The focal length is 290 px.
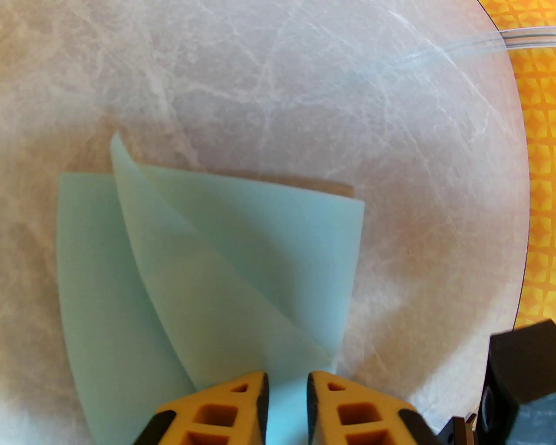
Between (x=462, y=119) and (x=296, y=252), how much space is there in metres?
0.171

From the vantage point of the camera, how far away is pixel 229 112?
0.261 ft

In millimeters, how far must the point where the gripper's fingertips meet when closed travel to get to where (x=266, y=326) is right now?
15

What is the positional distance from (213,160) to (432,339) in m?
0.176

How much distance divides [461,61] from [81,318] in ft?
0.944

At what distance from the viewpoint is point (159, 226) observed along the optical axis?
7.3 centimetres

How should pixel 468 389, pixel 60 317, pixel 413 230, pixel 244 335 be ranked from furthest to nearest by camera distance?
pixel 468 389 > pixel 413 230 > pixel 244 335 > pixel 60 317

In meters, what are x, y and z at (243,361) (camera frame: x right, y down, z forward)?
(-0.012, 0.042, 0.089)

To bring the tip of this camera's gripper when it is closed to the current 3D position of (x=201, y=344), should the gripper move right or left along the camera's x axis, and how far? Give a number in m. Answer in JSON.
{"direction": "left", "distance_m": 0.018}

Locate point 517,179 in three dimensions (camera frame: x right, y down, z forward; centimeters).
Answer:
(32.6, -7.3, 28.7)

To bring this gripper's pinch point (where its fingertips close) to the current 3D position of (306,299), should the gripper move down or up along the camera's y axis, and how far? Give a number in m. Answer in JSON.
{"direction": "up", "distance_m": 0.022}

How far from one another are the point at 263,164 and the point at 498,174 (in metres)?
0.267

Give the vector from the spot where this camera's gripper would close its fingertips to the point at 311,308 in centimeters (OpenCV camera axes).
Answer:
(1.7, -1.9, 1.0)

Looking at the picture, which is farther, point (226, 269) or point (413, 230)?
point (413, 230)

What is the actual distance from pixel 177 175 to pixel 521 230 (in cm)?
47.4

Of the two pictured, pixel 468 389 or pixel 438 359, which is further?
pixel 468 389

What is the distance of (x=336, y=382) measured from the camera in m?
0.077

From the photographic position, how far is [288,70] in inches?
3.48

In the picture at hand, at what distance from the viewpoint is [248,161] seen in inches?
3.34

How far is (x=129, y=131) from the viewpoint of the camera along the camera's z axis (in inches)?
2.56

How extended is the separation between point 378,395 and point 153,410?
70mm

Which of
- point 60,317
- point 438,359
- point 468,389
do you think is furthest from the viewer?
point 468,389

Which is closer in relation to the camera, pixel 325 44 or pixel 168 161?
pixel 168 161

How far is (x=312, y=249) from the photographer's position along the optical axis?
0.326 ft

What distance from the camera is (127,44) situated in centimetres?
6.0

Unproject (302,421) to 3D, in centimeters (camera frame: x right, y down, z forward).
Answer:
(1.0, 8.2, 10.6)

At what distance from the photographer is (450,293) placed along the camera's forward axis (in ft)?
0.562
